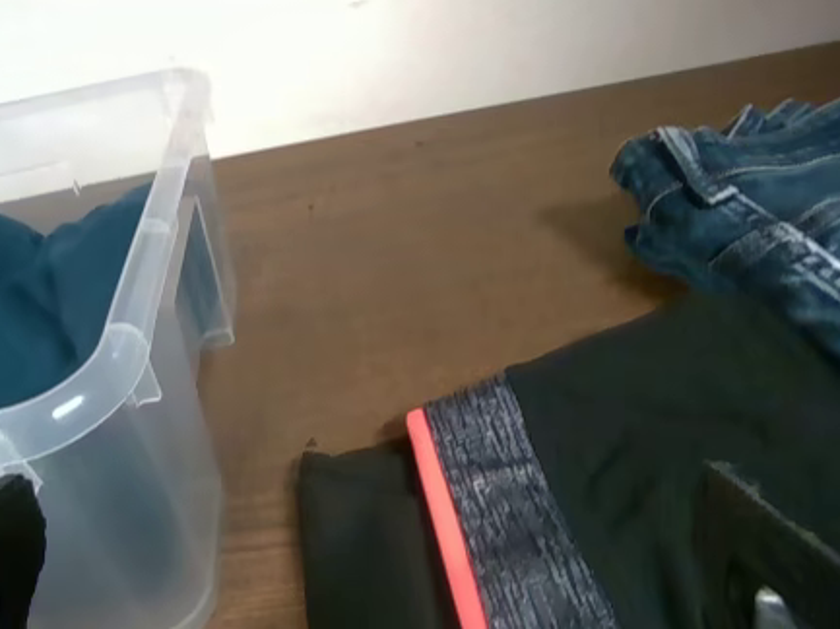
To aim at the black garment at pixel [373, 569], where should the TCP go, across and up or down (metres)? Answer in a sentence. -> Shift it 0.011 metres right and 0.115 metres down.
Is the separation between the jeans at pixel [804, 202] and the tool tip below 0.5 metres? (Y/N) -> Y.
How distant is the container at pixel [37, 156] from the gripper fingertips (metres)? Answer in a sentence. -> The container at pixel [37, 156] is 0.347 metres away.
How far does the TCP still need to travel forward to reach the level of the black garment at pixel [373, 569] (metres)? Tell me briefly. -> Looks like 0.088 metres.
